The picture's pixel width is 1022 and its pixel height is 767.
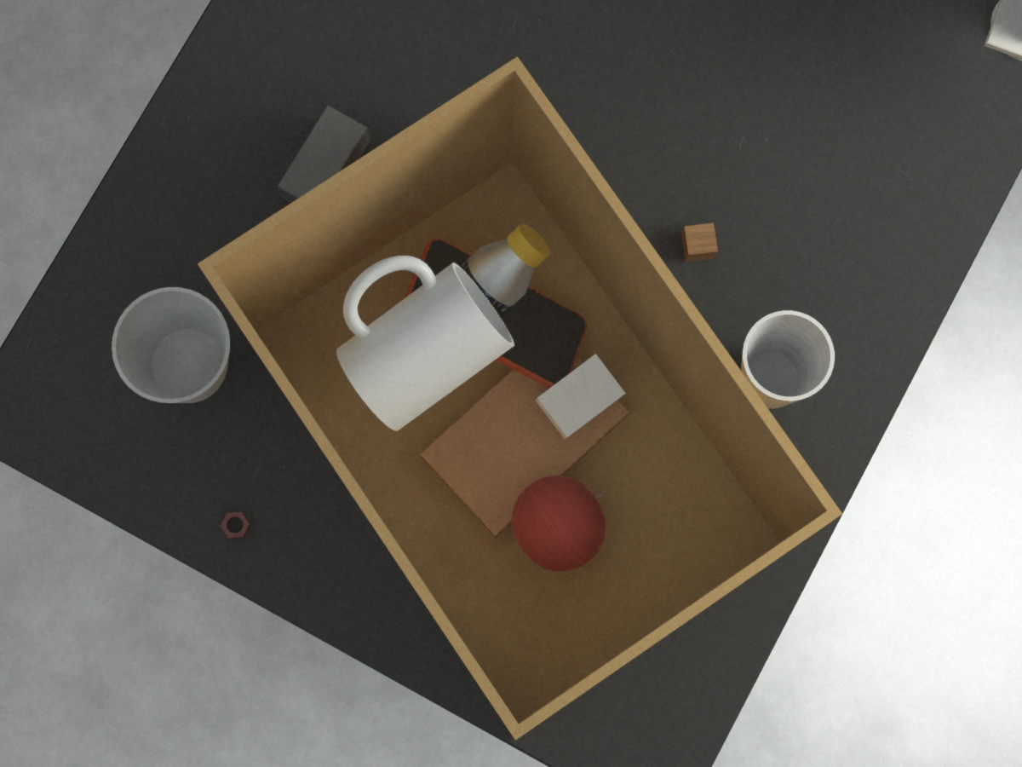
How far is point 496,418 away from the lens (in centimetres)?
146.5

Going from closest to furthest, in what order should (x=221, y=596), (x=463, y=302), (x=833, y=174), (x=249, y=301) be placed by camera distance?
1. (x=463, y=302)
2. (x=249, y=301)
3. (x=833, y=174)
4. (x=221, y=596)

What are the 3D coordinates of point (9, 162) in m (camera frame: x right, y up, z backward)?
(-0.597, 0.263, -2.276)

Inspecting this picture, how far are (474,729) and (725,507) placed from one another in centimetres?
77.7

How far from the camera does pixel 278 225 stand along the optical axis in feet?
4.236

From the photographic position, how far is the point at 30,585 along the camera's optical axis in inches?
86.16

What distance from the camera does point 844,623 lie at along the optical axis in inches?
86.04

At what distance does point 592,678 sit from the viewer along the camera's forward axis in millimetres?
1237

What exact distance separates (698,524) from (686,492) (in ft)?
0.088

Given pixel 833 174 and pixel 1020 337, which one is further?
pixel 1020 337

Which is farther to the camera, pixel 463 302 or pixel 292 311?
pixel 292 311

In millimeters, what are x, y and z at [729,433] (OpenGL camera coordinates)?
(159, -36, -1394)

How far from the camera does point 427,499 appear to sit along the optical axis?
1.474 meters

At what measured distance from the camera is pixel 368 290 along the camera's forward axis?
150.3 cm

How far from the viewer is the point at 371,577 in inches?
57.74

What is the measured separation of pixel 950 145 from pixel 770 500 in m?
0.342

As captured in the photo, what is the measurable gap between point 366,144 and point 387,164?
207 mm
